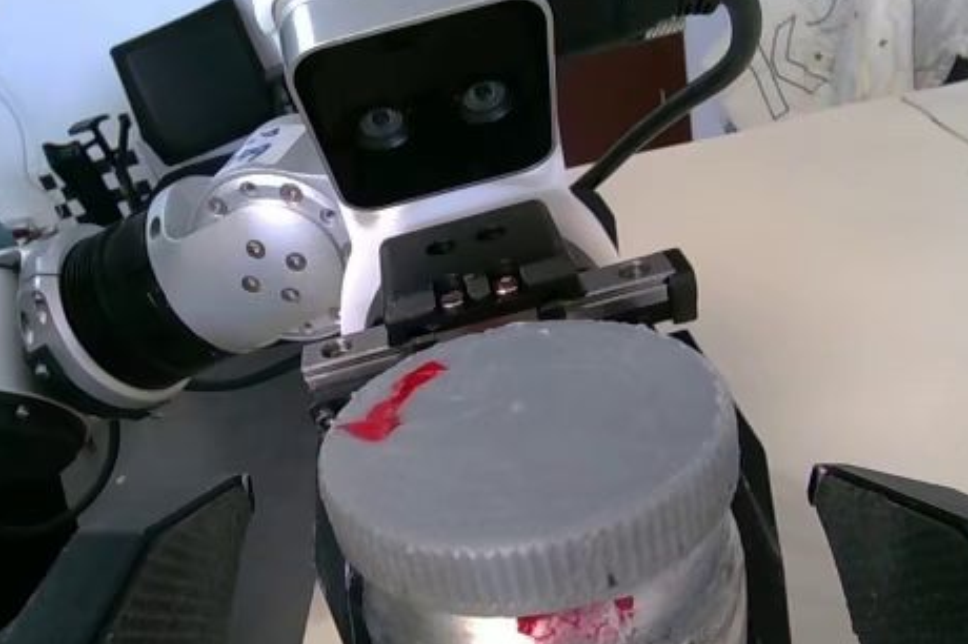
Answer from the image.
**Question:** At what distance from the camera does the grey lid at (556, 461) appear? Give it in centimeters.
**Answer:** 8.2 centimeters from the camera.

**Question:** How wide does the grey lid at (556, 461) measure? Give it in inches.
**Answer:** Close to 1.7 inches.

